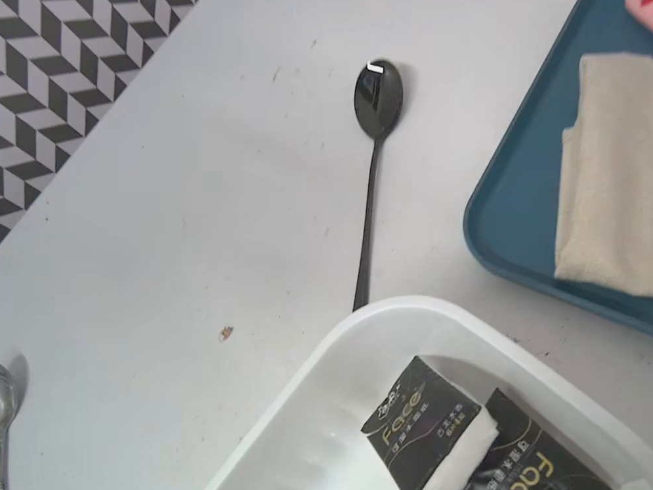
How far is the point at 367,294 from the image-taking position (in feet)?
0.883

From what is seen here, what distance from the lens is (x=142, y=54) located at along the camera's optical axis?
587 mm

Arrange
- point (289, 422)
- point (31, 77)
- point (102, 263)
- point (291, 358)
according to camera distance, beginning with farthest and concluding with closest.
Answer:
1. point (31, 77)
2. point (102, 263)
3. point (291, 358)
4. point (289, 422)

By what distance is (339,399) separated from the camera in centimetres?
20.8

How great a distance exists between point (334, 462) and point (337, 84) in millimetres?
270

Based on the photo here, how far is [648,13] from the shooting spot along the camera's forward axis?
0.248 metres

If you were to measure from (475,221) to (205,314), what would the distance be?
0.196m

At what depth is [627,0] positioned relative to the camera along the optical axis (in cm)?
26.2

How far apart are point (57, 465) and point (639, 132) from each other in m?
0.415

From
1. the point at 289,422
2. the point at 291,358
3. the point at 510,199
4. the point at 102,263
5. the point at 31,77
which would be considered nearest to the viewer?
the point at 289,422

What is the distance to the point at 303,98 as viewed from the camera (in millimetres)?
384

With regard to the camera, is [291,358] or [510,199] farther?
[291,358]

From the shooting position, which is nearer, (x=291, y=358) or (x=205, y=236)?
(x=291, y=358)

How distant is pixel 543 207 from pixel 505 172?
0.111ft

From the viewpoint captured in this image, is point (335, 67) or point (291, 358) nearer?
point (291, 358)

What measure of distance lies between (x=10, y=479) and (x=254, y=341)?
8.38 inches

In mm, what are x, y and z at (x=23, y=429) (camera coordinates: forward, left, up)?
(359, 226, -133)

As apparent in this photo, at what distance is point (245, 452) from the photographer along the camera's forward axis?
18.7 cm

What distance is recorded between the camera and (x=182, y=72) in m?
0.498

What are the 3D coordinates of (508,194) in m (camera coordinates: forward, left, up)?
(0.247, -0.107, 0.027)

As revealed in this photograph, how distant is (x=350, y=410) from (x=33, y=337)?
31.8cm

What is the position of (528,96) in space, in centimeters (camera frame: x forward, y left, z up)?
(26.4, -12.4, 8.3)

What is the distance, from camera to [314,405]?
0.652ft
